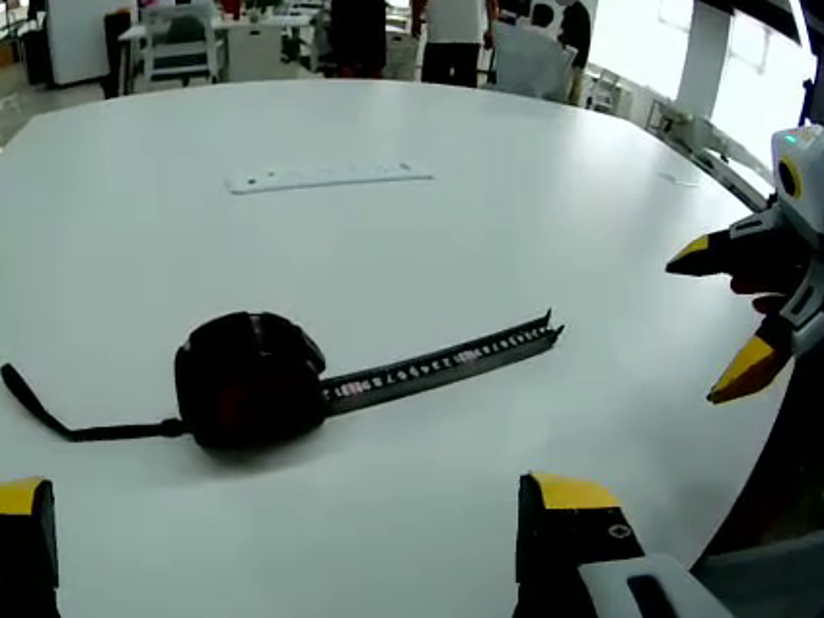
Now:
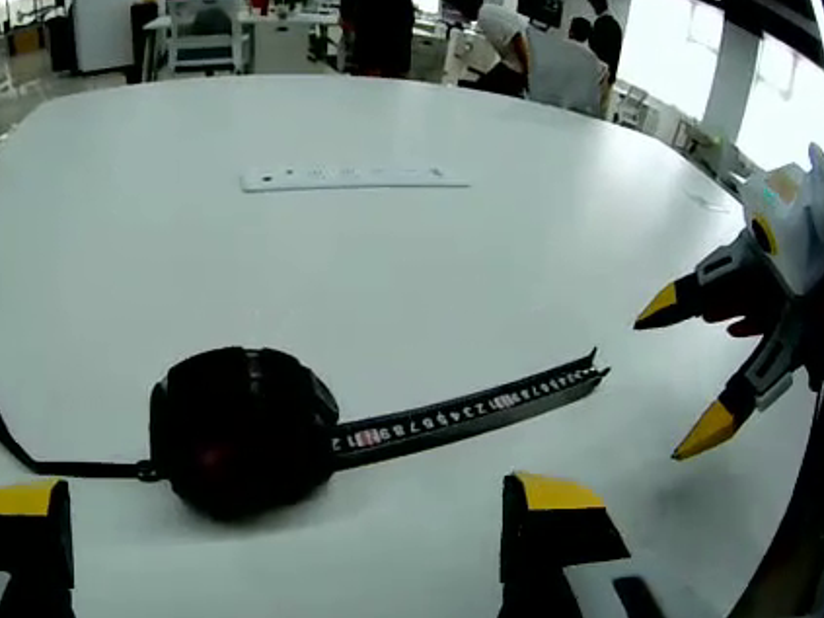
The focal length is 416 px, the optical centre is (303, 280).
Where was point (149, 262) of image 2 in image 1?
[153, 258]
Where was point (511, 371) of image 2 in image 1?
[473, 332]
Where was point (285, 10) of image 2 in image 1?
[257, 14]
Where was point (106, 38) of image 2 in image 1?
[80, 49]
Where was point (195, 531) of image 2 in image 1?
[212, 472]
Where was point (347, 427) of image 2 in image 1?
[335, 381]
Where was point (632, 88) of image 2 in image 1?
[604, 72]
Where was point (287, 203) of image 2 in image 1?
[271, 201]
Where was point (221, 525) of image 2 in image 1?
[234, 466]
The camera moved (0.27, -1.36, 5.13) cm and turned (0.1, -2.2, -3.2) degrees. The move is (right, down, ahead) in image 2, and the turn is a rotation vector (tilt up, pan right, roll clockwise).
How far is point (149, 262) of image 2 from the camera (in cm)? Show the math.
Same point in image 1: (153, 258)
Lens distortion: small
Without the rotation = (153, 258) rotated by (-0.1, 2.2, 3.2) degrees = (172, 251)
Parallax in x = 172 − 149 = 23 px
Pixels from centre = 172 − 303 = -131 px
Depth = (focal length × move right − pixels from centre × move ahead) ÷ parallax = (416 × 0.27 − (-131) × 5.13) ÷ 23 = (112.32 − (-672.03)) ÷ 23 = 784.35 ÷ 23 = 34.1 cm
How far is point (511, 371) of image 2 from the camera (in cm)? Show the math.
Same point in image 1: (473, 332)
Lens distortion: too large to triangulate
Depth ≈ 27.3 cm
